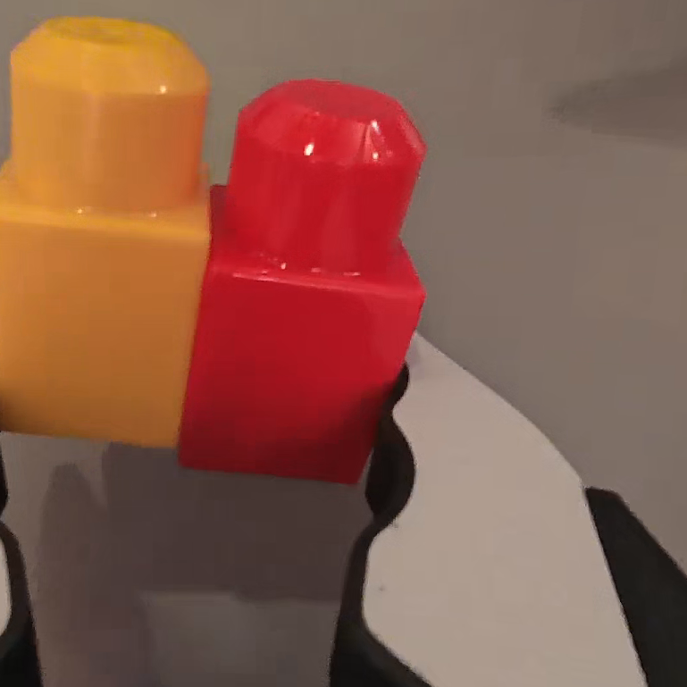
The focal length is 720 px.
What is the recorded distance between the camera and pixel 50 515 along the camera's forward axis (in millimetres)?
166

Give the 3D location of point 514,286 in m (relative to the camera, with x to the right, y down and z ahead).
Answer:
(0.039, -0.013, 0.196)

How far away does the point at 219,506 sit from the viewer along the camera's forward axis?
172mm

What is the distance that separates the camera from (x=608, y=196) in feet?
0.670

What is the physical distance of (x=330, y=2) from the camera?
209mm

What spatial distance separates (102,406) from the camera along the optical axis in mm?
107

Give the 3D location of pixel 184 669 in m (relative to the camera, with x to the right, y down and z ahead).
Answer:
(-0.039, 0.078, 0.162)

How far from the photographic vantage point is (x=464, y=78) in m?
0.208

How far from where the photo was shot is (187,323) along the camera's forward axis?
0.102m

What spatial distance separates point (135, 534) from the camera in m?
0.168

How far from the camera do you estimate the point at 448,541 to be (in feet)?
0.276
